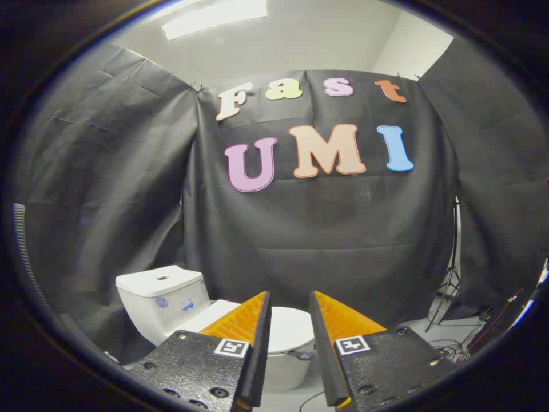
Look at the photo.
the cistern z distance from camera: 39.1 centimetres
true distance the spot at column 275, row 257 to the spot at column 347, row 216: 38.6 centimetres
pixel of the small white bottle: can't see any small white bottle
